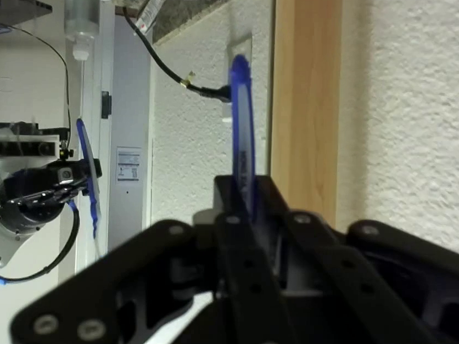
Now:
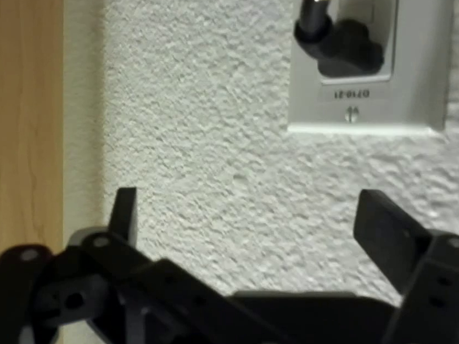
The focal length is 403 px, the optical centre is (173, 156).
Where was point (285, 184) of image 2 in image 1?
out of view
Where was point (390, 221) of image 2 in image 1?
on the gripper
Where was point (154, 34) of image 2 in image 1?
[434, 13]
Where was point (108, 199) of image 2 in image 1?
[371, 171]
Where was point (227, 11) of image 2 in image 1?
out of view
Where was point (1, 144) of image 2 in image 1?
[297, 110]
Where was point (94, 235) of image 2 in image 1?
on the gripper
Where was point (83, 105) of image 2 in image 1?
[345, 86]
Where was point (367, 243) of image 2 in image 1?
on the gripper
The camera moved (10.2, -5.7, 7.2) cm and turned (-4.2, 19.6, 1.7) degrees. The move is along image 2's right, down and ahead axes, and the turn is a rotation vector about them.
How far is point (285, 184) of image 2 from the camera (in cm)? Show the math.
Match in image 1: out of view, so can't triangulate
Depth by eye ≈ 22.4 cm
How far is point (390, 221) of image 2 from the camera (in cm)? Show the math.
Match in image 1: it moves with the camera, so can't triangulate
Depth by eye ≈ 13.6 cm
